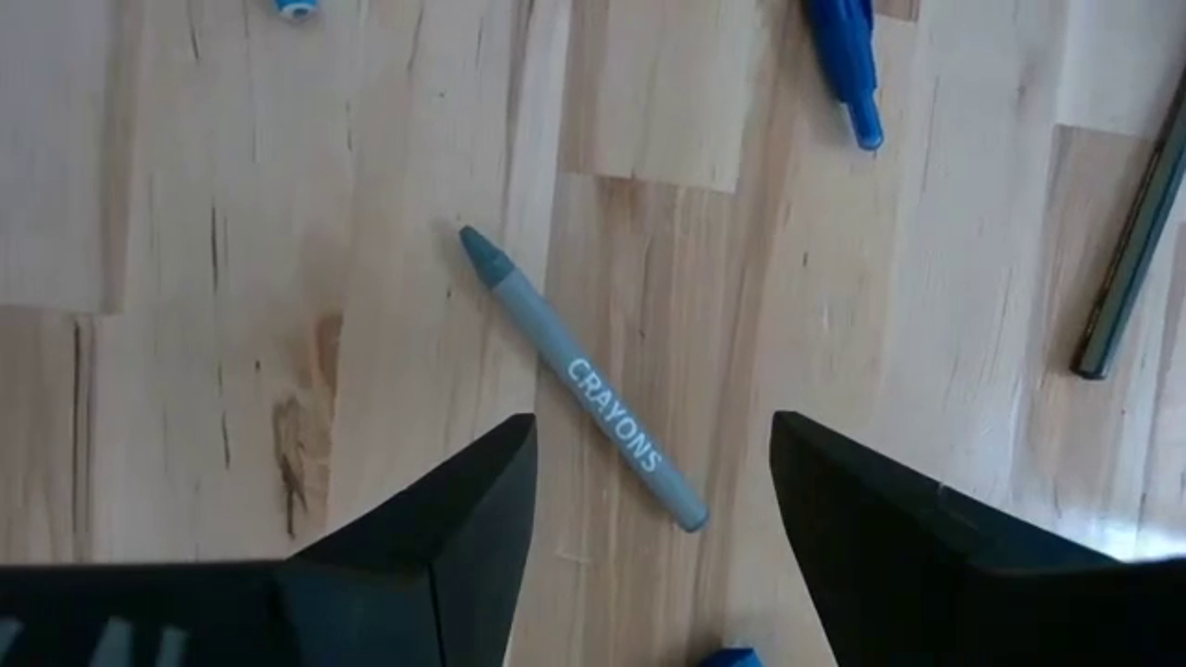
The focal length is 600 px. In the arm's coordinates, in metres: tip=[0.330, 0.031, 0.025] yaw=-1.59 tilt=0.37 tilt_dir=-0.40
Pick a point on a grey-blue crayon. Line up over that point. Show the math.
Grey-blue crayon: at (584, 378)
Where the gripper would land: (631, 411)
Gap right in the image ~ -0.011 m
Gap up in the image ~ 0.008 m
Image right, in the arm's axes = (cos(yaw), sin(yaw)) = (cos(-1.59), sin(-1.59)) = (-0.019, -1.000)
Image up, in the arm's axes = (-sin(yaw), cos(yaw)) = (1.000, -0.019)
Move = gap right * image right + gap up * image up = -0.011 * (-0.019, -1.000) + 0.008 * (1.000, -0.019) = (0.008, 0.011) m
Target = tip + move = (0.330, 0.031) + (0.008, 0.011) = (0.338, 0.042) m
Length of the move = sqrt(0.008**2 + 0.011**2) = 0.014 m
Already lined up (within 0.02 m)? 0.014 < 0.02, so yes
